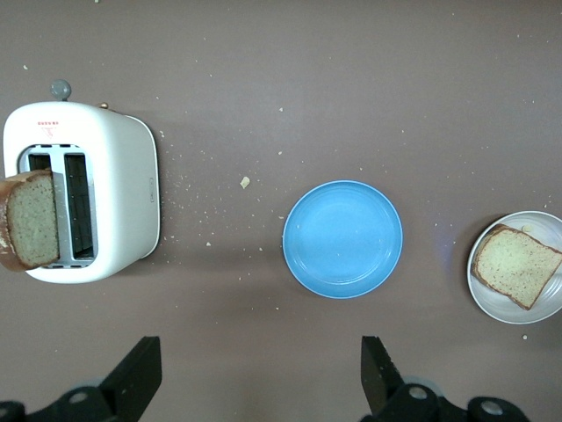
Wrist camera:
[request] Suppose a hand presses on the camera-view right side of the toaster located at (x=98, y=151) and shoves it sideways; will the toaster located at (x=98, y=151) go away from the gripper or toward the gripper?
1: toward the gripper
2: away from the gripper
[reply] 2
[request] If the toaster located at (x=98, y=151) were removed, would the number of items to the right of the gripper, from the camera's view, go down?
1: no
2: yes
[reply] 1
